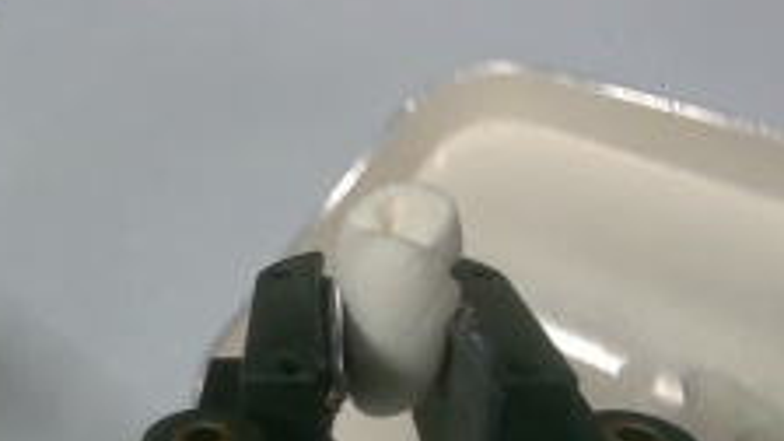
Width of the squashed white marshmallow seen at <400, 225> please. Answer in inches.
0.5 in
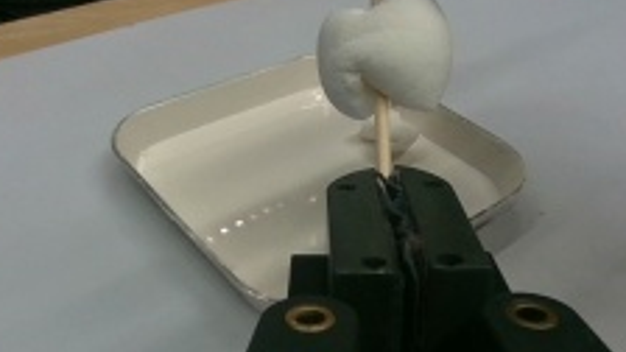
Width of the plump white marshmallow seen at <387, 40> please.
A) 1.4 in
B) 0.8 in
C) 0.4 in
A
